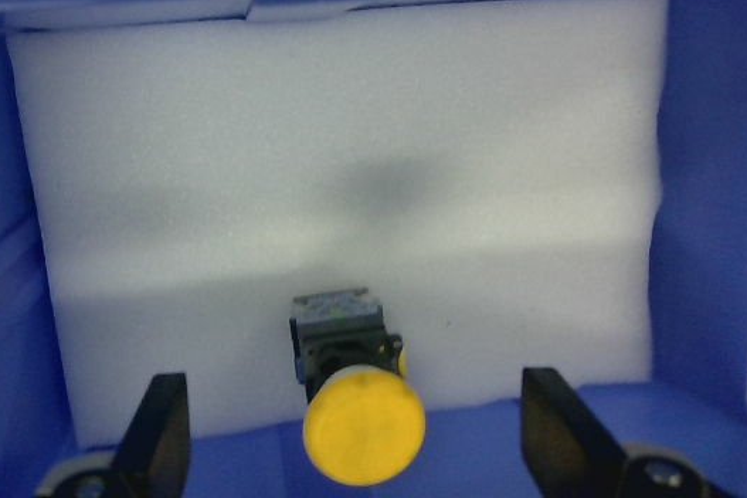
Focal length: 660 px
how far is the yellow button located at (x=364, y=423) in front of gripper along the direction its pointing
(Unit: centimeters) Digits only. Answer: 4.2
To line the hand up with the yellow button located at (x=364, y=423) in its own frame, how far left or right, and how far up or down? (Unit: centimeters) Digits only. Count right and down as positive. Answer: [0.7, 3.0]
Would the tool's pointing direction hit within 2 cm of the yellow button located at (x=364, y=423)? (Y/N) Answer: N
